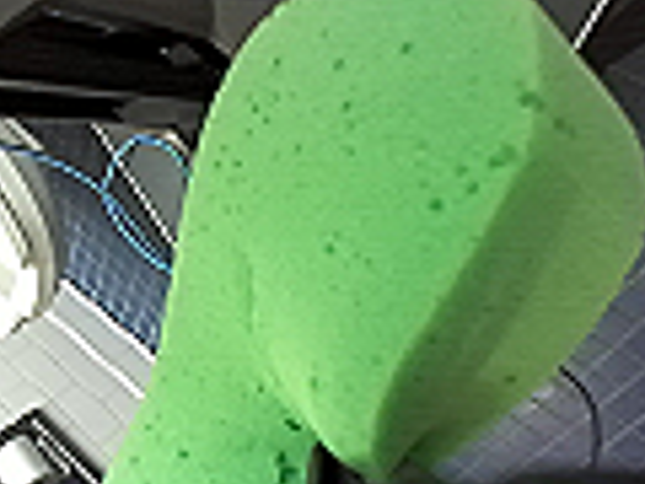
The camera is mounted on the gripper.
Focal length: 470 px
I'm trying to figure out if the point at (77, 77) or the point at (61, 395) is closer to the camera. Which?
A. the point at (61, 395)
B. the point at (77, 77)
B.
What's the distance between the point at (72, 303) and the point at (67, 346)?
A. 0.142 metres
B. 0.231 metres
A.
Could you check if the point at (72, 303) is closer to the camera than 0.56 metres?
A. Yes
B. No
B.
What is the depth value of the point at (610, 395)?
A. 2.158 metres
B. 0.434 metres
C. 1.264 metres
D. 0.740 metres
D.
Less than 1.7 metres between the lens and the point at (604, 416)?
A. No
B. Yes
B.
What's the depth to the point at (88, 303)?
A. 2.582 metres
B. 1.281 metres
B.
